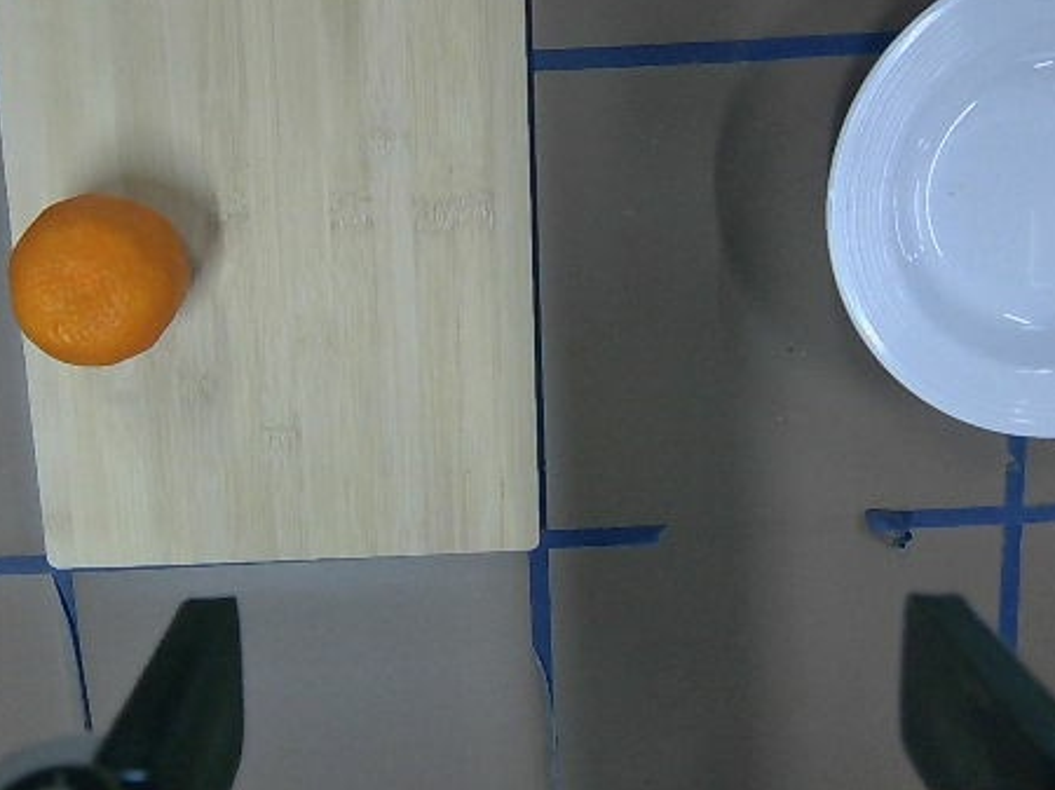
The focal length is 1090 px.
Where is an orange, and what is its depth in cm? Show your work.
Location: (99, 270)
Endpoints: (10, 280), (188, 280)
Size in pixels = 188 - 10 = 178 px
True size ≈ 7.1 cm
Depth = focal length * true size / size in pixels = 1090 * 7.1 / 178 = 43.5 cm
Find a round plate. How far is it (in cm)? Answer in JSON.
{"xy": [1025, 195], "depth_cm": 51.9}
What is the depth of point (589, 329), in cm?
53.1
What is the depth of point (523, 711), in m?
0.565
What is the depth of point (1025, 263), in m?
0.525
